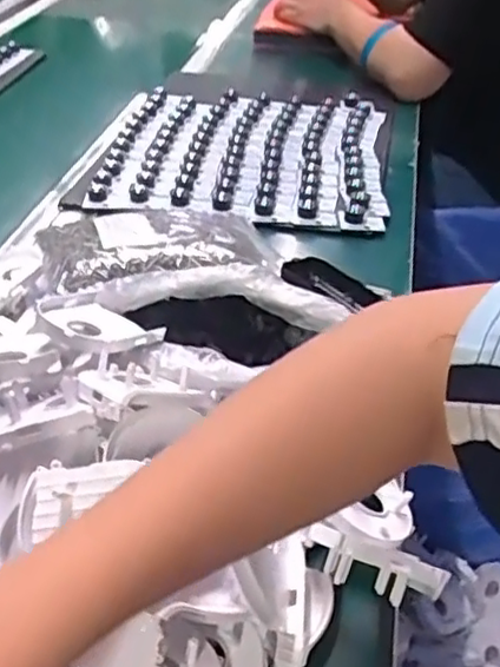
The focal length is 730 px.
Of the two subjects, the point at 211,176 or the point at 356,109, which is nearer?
the point at 211,176

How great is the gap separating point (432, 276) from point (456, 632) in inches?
24.63

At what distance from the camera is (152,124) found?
3.164 ft

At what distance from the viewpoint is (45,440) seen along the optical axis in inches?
15.71

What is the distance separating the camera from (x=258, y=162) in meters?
0.90

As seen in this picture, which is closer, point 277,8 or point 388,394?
point 388,394

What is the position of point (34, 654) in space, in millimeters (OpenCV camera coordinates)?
(-74, 110, 239)

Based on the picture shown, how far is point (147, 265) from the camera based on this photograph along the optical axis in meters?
0.66

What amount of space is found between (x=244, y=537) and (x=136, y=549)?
48mm

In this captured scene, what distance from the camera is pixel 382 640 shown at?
414 millimetres

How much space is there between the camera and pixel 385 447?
0.31m

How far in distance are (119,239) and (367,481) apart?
0.41m

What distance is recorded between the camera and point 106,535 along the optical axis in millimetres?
266

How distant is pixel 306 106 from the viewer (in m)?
1.04

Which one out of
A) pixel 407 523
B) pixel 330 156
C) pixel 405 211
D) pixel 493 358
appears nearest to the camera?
pixel 493 358

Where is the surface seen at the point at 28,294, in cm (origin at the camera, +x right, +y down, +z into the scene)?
(-20.7, -3.7, 67.7)

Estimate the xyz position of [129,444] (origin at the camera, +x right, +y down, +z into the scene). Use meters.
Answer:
(-0.069, 0.064, 0.411)

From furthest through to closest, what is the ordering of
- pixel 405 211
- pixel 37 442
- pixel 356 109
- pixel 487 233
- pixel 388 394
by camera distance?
pixel 487 233 → pixel 356 109 → pixel 405 211 → pixel 37 442 → pixel 388 394

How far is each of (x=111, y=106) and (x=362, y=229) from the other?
106.5 centimetres

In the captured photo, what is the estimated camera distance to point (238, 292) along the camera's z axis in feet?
1.87

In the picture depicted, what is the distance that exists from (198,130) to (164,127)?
46 mm

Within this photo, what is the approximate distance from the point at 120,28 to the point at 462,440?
1.62 meters

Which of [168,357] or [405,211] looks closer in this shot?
[168,357]
